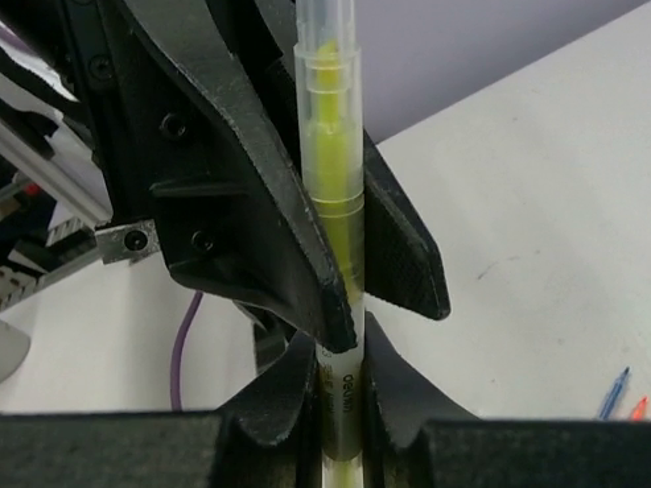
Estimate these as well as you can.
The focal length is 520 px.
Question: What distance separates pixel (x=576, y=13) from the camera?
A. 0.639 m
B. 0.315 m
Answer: A

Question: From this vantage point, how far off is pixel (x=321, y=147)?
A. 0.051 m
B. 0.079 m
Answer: B

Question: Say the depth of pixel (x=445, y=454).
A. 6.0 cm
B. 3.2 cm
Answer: B

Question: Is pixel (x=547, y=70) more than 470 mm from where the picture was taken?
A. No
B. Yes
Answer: B

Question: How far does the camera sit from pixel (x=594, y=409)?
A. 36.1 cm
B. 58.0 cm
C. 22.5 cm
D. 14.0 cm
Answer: A

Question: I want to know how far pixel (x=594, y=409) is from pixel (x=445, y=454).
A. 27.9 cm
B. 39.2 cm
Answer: B

